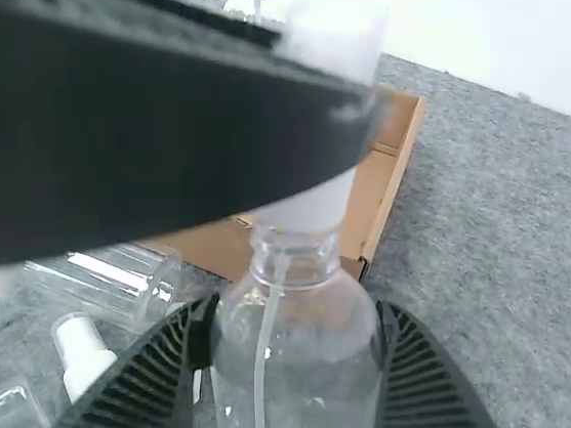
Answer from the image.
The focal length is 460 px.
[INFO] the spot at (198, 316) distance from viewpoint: 12 cm
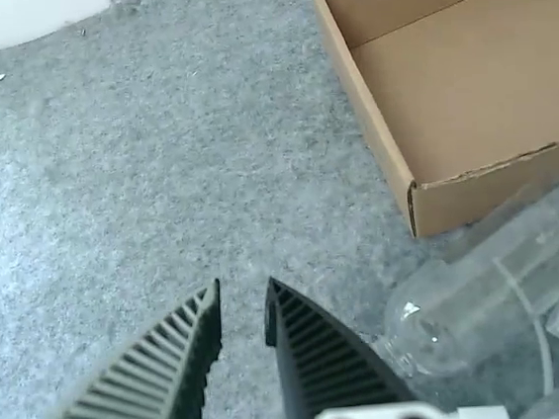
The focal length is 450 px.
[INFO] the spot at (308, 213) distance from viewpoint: 25 cm
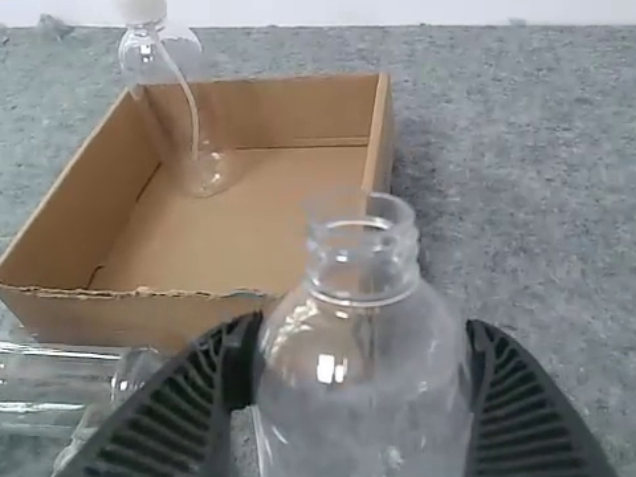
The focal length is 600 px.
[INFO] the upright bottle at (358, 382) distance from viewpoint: 11 cm
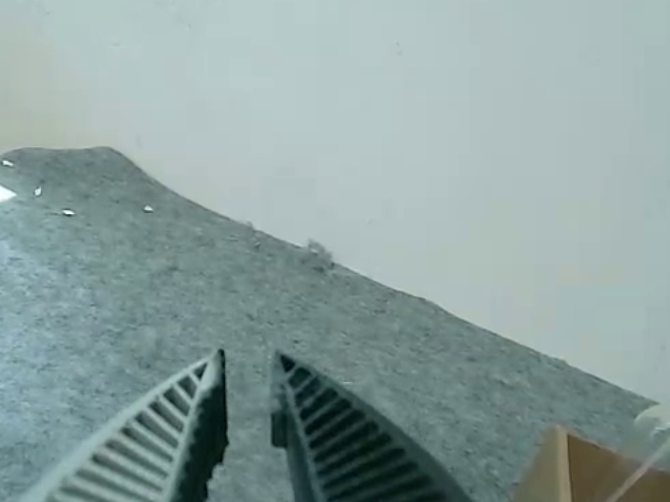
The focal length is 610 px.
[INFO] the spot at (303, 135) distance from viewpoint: 55 cm
